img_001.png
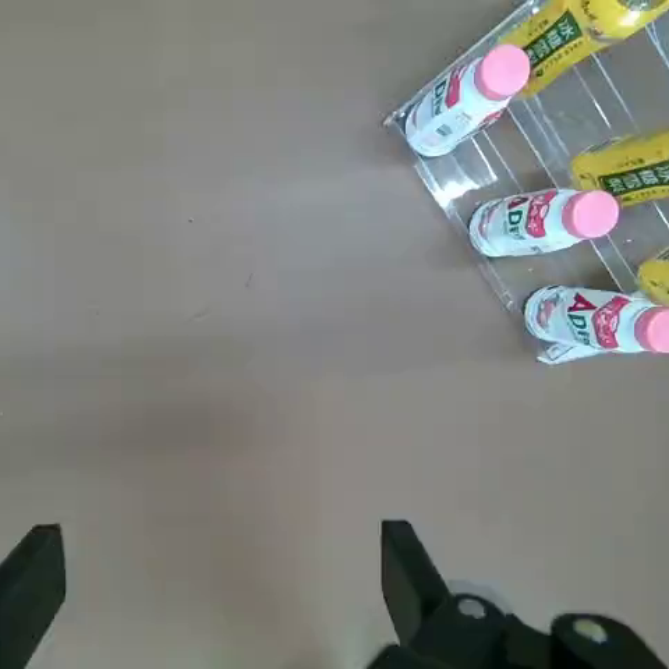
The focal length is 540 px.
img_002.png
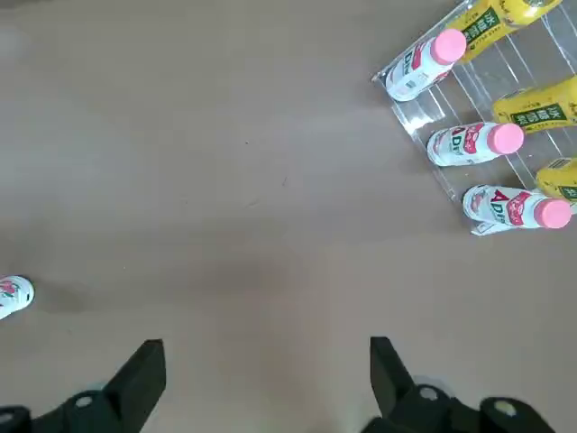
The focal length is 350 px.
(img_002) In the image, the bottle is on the right.
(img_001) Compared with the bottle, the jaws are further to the left in the image.
